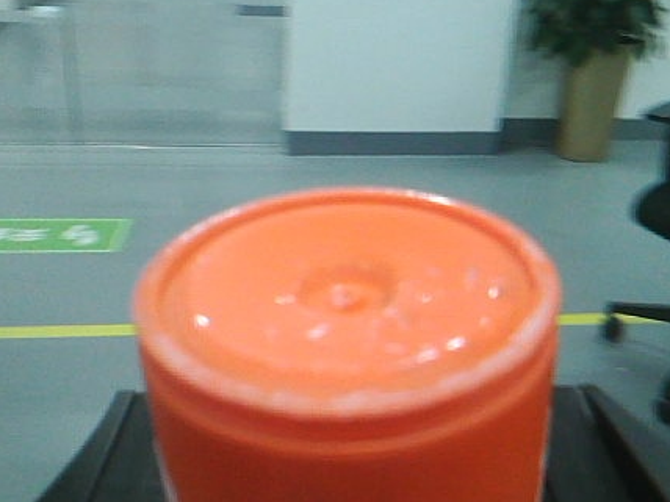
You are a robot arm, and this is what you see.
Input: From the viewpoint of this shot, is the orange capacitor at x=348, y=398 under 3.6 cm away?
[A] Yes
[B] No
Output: B
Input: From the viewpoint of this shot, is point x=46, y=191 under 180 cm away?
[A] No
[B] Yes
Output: A
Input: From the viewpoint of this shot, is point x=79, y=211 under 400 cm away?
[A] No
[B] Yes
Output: B
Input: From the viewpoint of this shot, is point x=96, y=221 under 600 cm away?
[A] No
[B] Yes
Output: B
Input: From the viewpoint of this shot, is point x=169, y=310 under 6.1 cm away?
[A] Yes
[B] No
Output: B
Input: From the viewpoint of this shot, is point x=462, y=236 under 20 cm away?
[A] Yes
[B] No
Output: A
